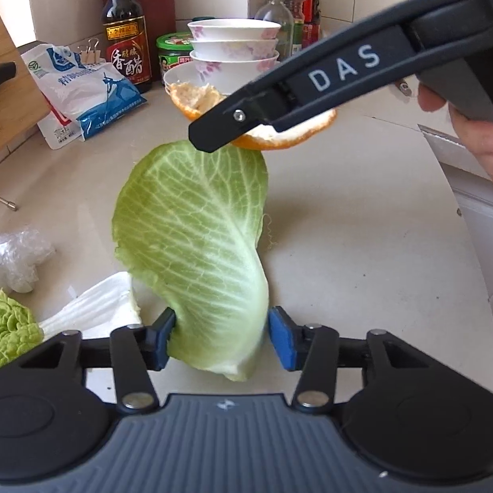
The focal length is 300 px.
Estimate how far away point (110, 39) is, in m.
0.345
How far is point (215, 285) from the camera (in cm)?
14.4
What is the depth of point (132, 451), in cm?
4.5
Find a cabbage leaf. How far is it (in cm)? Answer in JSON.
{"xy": [189, 229], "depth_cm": 15.3}
